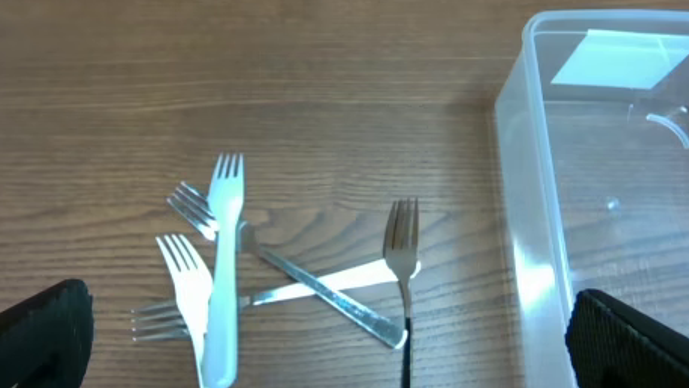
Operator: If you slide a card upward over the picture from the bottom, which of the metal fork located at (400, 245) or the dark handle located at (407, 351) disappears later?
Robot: the metal fork
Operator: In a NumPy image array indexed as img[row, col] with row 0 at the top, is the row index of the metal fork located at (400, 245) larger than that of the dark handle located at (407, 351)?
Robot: no
